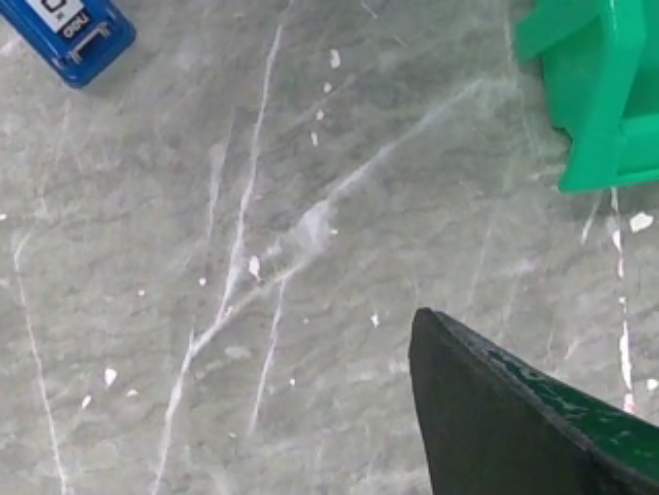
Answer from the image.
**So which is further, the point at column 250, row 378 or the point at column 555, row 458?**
point at column 250, row 378

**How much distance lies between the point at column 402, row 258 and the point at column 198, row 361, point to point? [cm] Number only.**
8

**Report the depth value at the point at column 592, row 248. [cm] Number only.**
31

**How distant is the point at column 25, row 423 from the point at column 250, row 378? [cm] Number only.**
9

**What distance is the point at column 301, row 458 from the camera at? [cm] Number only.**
30

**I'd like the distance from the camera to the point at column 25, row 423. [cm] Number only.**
29

